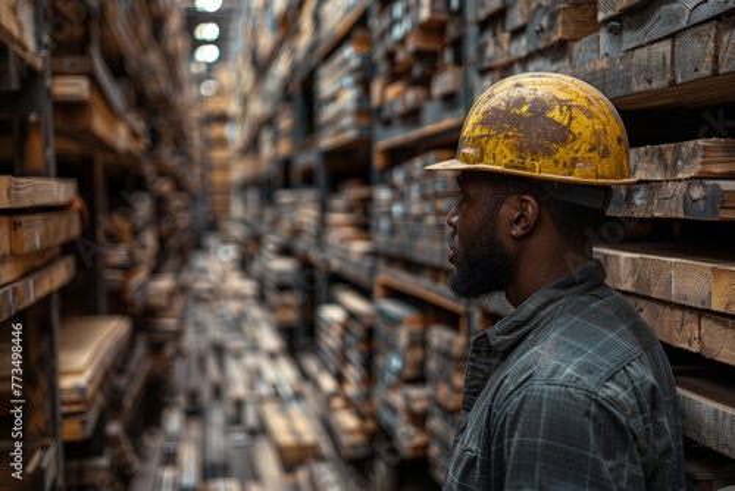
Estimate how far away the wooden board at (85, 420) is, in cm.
364.5
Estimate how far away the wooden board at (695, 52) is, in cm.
188.2
